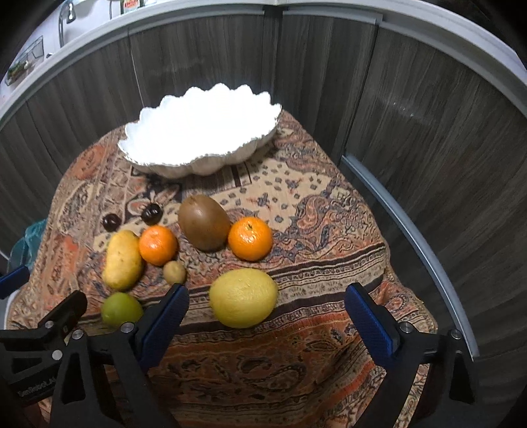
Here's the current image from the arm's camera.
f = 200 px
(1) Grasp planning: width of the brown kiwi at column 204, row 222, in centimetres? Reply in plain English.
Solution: To fit around the brown kiwi at column 204, row 222, the fingers should spread 4.8cm.
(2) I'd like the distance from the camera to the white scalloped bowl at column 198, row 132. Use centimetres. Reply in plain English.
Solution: Measured from the camera, the white scalloped bowl at column 198, row 132 is 35.7cm away.
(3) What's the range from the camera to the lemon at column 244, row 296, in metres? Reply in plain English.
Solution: The camera sees the lemon at column 244, row 296 at a depth of 0.157m.
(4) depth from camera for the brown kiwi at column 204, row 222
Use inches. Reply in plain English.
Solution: From the viewpoint of this photo, the brown kiwi at column 204, row 222 is 7.5in away.
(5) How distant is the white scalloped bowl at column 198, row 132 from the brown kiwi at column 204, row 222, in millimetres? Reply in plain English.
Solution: distance from the brown kiwi at column 204, row 222 to the white scalloped bowl at column 198, row 132 is roughly 256mm
